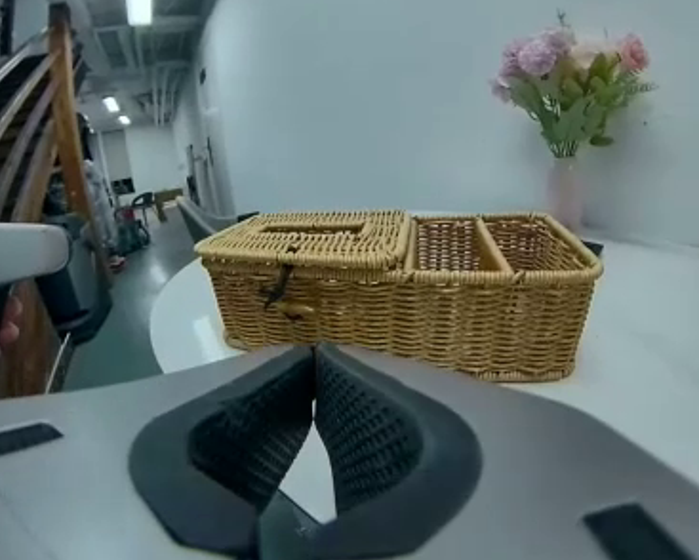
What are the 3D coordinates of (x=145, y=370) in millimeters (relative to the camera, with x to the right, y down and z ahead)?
(-1025, 522, 1320)

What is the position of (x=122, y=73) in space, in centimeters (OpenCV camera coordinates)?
(-305.8, -262.5, 252.2)

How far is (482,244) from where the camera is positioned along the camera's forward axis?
256 millimetres

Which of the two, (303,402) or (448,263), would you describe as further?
(448,263)

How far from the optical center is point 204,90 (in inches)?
95.50

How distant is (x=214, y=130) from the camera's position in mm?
2478

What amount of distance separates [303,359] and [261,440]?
0.030m

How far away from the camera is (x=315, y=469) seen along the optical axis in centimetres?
17.3

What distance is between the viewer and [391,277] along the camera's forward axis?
19.7 cm

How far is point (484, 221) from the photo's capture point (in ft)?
0.938

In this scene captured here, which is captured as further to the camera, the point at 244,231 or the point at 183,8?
the point at 183,8

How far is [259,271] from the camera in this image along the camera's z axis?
222 millimetres

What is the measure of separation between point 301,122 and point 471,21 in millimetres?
816

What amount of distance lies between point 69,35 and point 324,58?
7.971 ft

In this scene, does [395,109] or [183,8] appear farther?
[183,8]

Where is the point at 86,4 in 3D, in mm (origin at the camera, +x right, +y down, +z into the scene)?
(-2433, -2389, 1224)

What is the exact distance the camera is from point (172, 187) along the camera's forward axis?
3798 mm

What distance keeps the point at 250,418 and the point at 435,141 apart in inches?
27.49

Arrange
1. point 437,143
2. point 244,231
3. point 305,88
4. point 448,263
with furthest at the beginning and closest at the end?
point 305,88 → point 437,143 → point 448,263 → point 244,231

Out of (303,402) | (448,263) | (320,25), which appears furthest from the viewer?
(320,25)

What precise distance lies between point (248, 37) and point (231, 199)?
1.534 m

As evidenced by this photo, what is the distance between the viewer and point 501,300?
188 millimetres

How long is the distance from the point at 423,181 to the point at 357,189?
29.1cm
